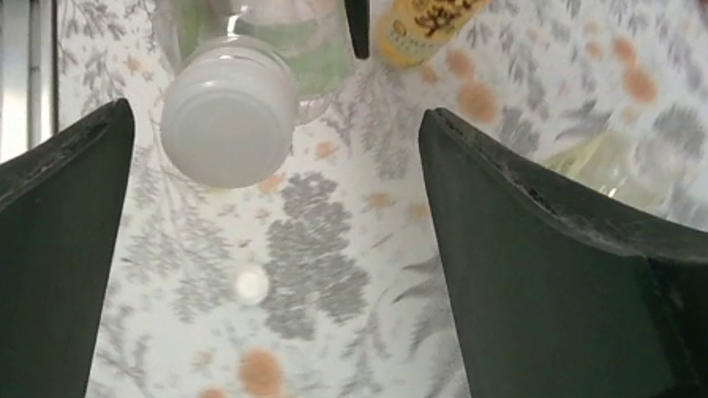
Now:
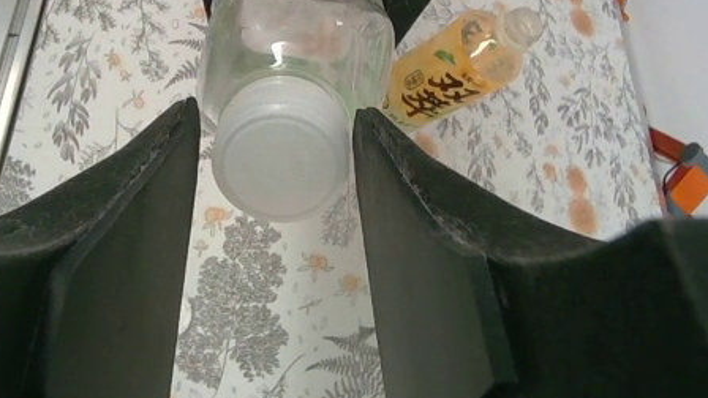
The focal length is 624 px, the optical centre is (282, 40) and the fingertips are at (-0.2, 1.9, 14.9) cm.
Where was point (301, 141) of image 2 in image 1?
[236, 110]
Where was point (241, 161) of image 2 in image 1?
[186, 142]
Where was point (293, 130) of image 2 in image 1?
[226, 101]
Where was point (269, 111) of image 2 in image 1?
[201, 89]
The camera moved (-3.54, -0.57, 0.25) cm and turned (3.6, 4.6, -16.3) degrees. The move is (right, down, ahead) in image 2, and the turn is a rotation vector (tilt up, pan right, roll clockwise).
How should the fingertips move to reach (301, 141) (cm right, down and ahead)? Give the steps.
In image 1: (236, 110)
Lens distortion: small
Corrected for the turn = (236, 110) rotated by (-3.6, -4.6, 16.3) degrees = (161, 127)
Disparity in x = 161 - 301 = -140 px
Pixels from centre = 161 - 282 = -121 px
Depth = (focal length * move right - pixels from centre * move ahead) / disparity = (624 * (-3.54) - (-121) * 0.25) / (-140) = (-2208.96 - (-30.25)) / (-140) = -2178.71 / (-140) = 15.6 cm
Right of the camera = (x - centre x) * depth / focal length = (301 - 282) * 15.6 / 624 = 0.5 cm
Down from the camera = (y - centre y) * depth / focal length = (141 - 40) * 15.6 / 624 = 2.5 cm
From the fingertips = (right, down, depth) - fingertips = (0.5, 2.5, 15.6) - (-0.2, 1.9, 14.9) = (0.7, 0.6, 0.7) cm
Between the fingers? yes
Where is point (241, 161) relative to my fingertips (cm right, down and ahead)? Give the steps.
In image 1: (186, 142)
Lens distortion: small
Corrected for the turn = (186, 142) rotated by (-3.6, -4.6, 16.3) degrees = (102, 145)
Disparity in x = 102 - 241 = -139 px
Pixels from centre = 102 - 282 = -180 px
Depth = (focal length * move right - pixels from centre * move ahead) / disparity = (624 * (-3.54) - (-180) * 0.25) / (-139) = (-2208.96 - (-45)) / (-139) = -2163.96 / (-139) = 15.6 cm
Right of the camera = (x - centre x) * depth / focal length = (241 - 282) * 15.6 / 624 = -1.0 cm
Down from the camera = (y - centre y) * depth / focal length = (161 - 40) * 15.6 / 624 = 3.0 cm
From the fingertips = (right, down, depth) - fingertips = (-1.0, 3.0, 15.6) - (-0.2, 1.9, 14.9) = (-0.8, 1.1, 0.7) cm
Between the fingers? maybe
